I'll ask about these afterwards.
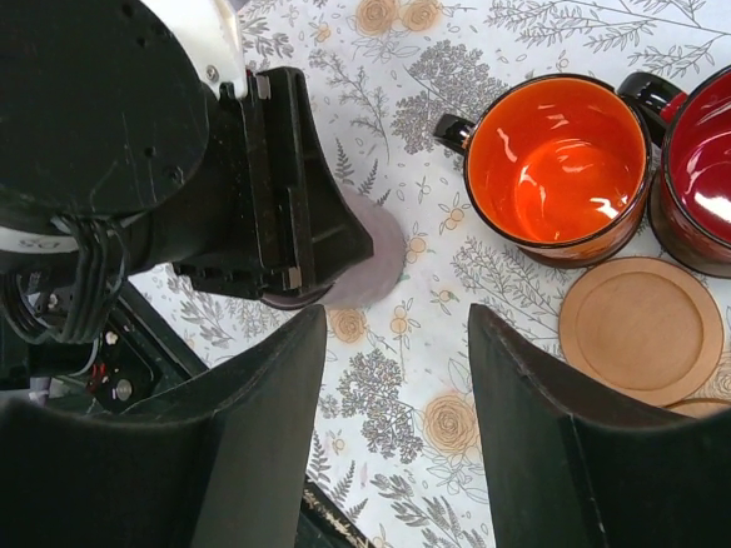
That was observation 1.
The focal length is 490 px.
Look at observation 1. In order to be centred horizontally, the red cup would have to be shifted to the left.
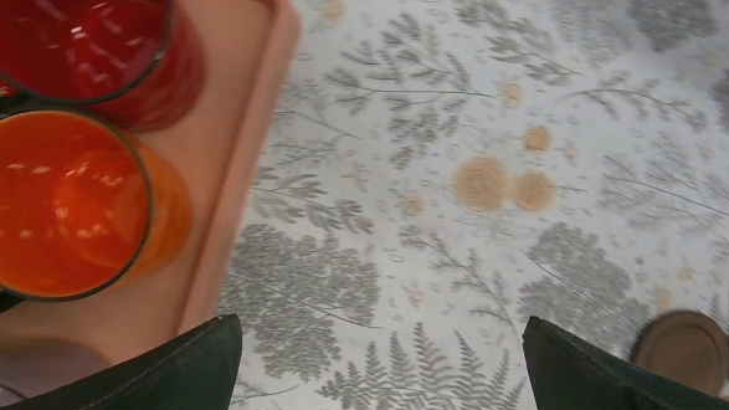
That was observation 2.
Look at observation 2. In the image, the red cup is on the left.
